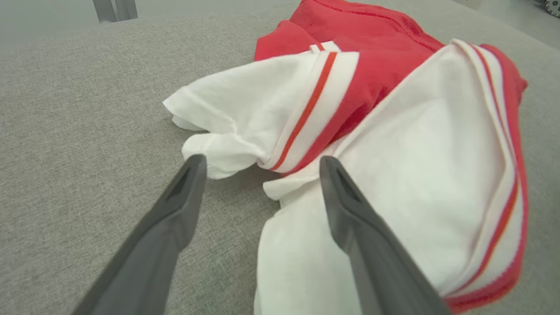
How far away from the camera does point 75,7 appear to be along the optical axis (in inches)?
19.18

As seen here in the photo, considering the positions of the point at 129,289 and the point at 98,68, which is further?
the point at 98,68

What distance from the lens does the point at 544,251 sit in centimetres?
18.7

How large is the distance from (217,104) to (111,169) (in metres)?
0.073

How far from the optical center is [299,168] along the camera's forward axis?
143mm

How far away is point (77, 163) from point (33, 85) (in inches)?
3.88

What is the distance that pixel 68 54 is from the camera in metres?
0.234

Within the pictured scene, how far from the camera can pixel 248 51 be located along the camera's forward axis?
10.59 inches

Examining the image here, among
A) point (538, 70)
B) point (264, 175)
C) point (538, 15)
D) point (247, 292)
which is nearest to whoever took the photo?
point (247, 292)

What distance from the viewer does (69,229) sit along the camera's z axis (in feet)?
0.437

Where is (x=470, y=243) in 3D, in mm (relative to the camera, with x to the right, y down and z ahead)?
(67, 30, 106)

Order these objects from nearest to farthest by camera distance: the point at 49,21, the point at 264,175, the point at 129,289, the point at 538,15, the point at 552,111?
1. the point at 129,289
2. the point at 264,175
3. the point at 552,111
4. the point at 49,21
5. the point at 538,15

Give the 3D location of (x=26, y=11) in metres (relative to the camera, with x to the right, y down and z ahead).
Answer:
(-0.446, -0.260, 0.442)

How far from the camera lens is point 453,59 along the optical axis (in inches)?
5.28

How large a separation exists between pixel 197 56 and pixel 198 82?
0.108 m

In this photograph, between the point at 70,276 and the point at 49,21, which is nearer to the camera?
the point at 70,276

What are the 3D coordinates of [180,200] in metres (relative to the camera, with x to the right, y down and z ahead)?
(-0.029, 0.013, 0.081)

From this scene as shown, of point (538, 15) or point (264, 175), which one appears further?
point (538, 15)

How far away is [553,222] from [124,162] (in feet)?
0.942

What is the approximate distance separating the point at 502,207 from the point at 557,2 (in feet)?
8.206

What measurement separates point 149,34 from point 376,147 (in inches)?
10.30

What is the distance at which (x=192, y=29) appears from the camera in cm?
29.4

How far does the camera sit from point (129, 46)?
25.3 cm
